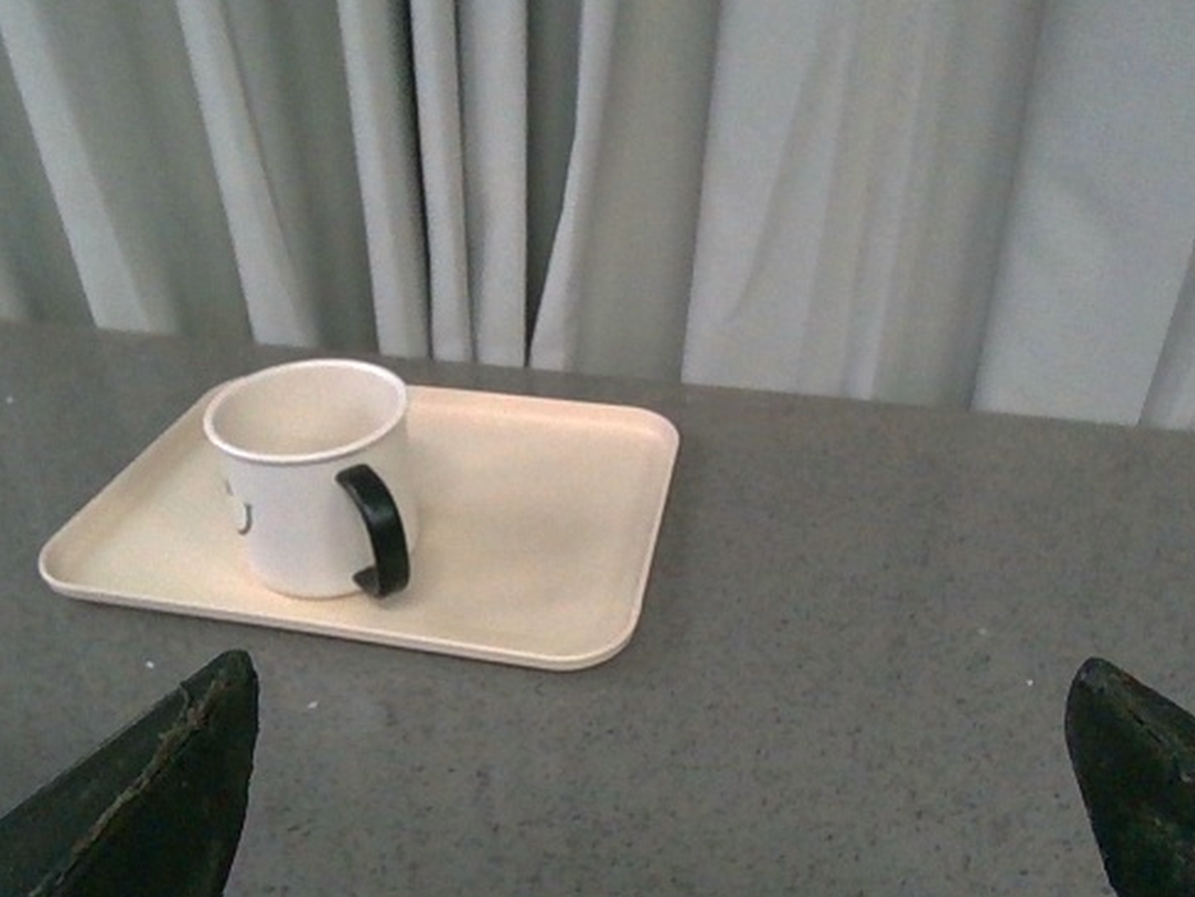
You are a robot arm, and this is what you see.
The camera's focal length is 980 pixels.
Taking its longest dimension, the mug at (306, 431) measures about 119 millimeters.
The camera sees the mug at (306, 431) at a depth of 504 millimeters.
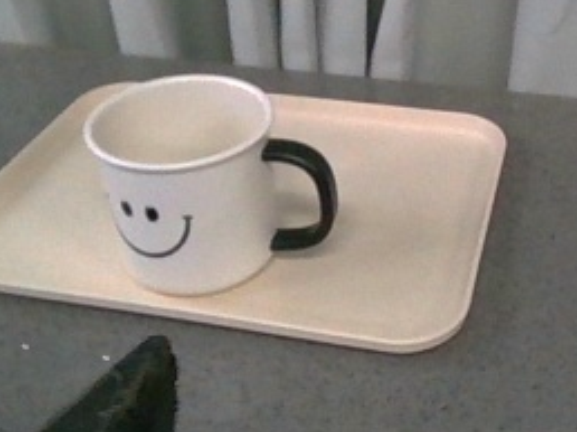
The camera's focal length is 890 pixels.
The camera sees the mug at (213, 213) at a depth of 447 millimeters.
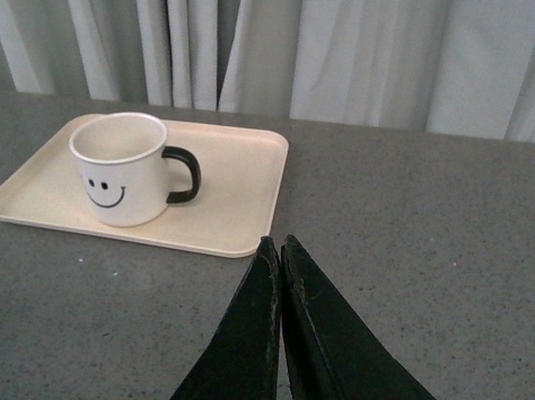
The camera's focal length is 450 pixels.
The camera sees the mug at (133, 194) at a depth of 439 millimeters.
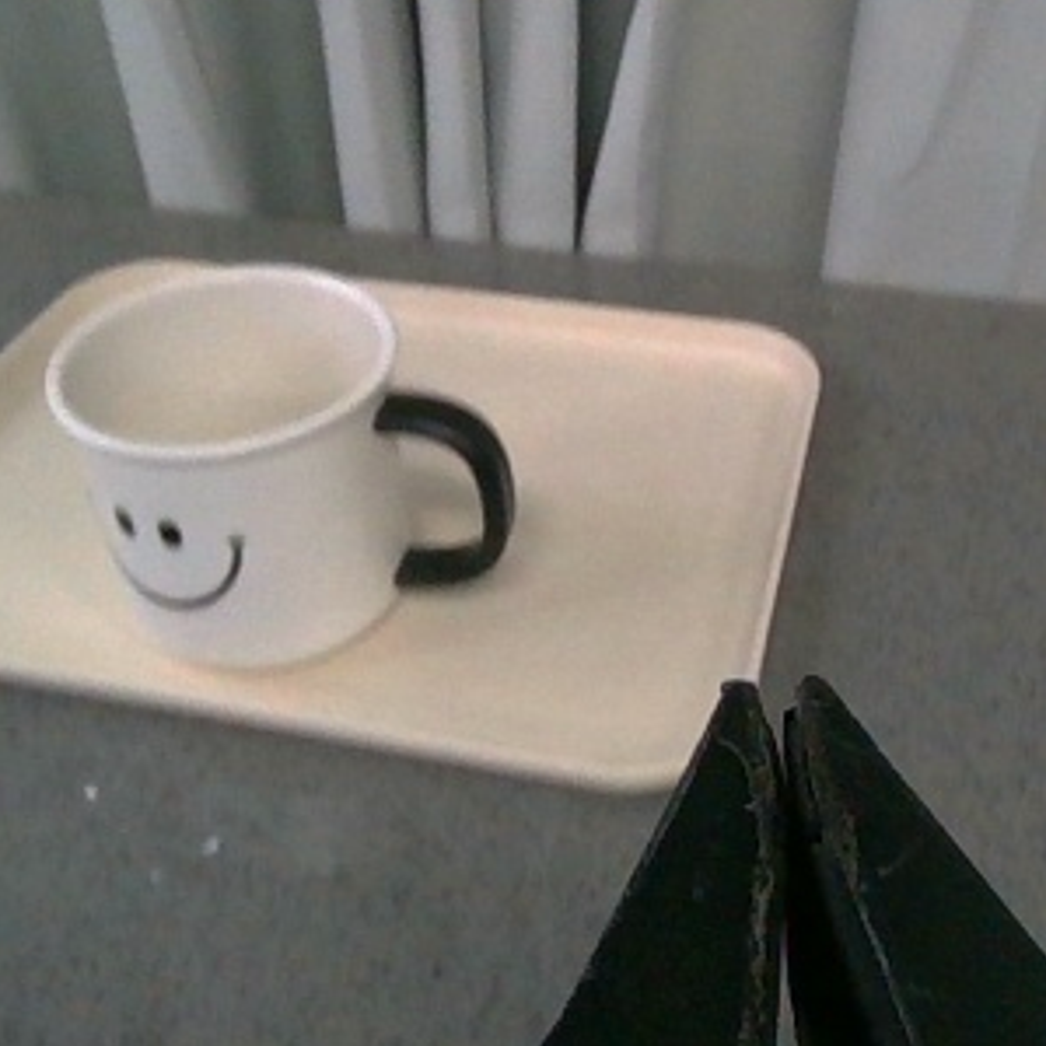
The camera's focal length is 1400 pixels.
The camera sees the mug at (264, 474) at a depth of 367 millimeters.
